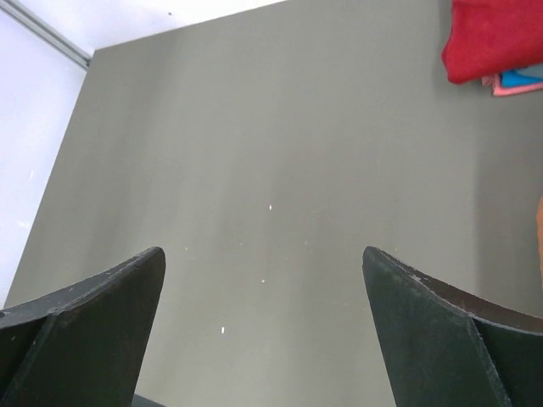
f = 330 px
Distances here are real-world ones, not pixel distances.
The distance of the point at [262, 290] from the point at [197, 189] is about 21.3 centimeters.
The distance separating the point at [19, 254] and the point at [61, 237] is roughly 18.1 centimeters.
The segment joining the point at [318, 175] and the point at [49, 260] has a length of 58.3 centimeters.
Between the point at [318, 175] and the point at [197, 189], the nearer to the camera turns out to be the point at [318, 175].
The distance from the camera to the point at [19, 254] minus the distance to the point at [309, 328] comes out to 33.8 centimeters.
